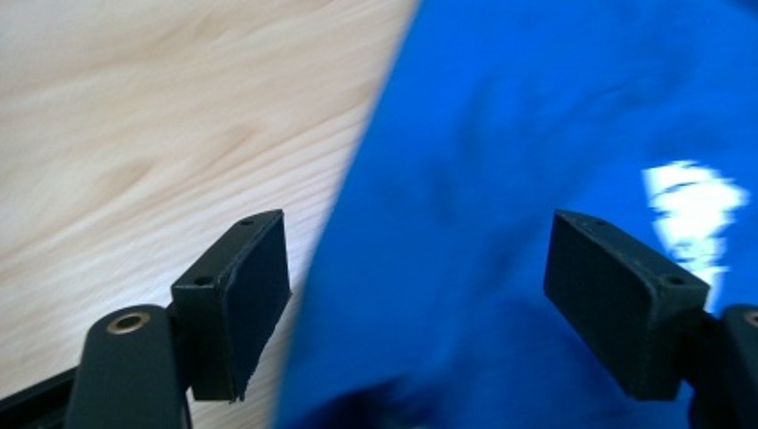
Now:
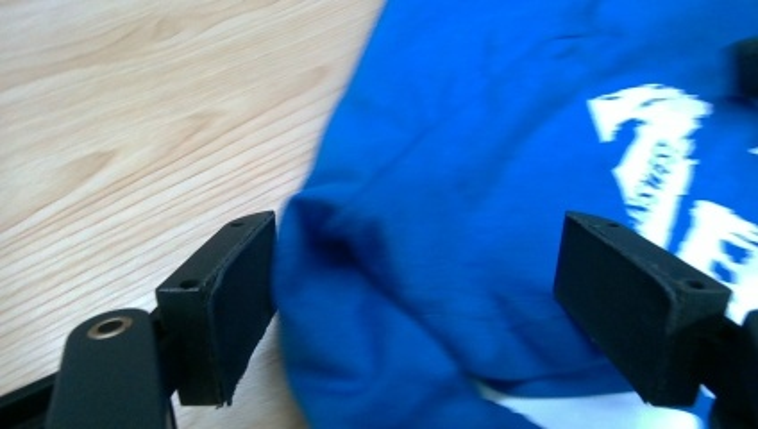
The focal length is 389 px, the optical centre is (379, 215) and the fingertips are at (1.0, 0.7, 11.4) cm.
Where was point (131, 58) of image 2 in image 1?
[172, 60]
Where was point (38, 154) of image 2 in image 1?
[75, 162]
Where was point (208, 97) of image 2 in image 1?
[249, 109]
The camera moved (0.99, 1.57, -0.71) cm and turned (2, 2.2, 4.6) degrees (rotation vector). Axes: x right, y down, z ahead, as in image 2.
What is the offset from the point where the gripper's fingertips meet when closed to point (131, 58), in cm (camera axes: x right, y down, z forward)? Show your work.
Match in image 1: (172, 60)
Lens distortion: small
Without the rotation = (172, 60) rotated by (-2, -2.2, -4.6) degrees = (144, 90)
Disparity in y = 90 - 58 = 32 px
Pixels from centre = 90 - 215 = -125 px
Depth = (focal length * move down - pixels from centre * move ahead) / disparity = (389 * 1.57 - (-125) * (-0.71)) / 32 = (610.73 - 88.75) / 32 = 521.98 / 32 = 16.3 cm
Right of the camera ~ -10.5 cm
Down from the camera ~ -6.7 cm
From the fingertips = (right, down, depth) - fingertips = (-10.5, -6.7, 16.3) - (1.0, 0.7, 11.4) = (-11.5, -7.4, 4.9) cm
Would closing now pinch that exact spot? no
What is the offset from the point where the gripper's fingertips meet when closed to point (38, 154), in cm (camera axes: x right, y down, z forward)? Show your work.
Match in image 1: (75, 162)
Lens distortion: small
Without the rotation = (75, 162) rotated by (-2, -2.2, -4.6) degrees = (48, 200)
Disparity in y = 200 - 154 = 46 px
Pixels from centre = 200 - 215 = -15 px
Depth = (focal length * move down - pixels from centre * move ahead) / disparity = (389 * 1.57 - (-15) * (-0.71)) / 46 = (610.73 - 10.65) / 46 = 600.08 / 46 = 13.0 cm
Right of the camera = (x - centre x) * depth / focal length = (38 - 379) * 13.0 / 389 = -11.4 cm
Down from the camera = (y - centre y) * depth / focal length = (154 - 215) * 13.0 / 389 = -2.0 cm
From the fingertips = (right, down, depth) - fingertips = (-11.4, -2.0, 13.0) - (1.0, 0.7, 11.4) = (-12.4, -2.7, 1.6) cm
Would closing now pinch that exact spot? no
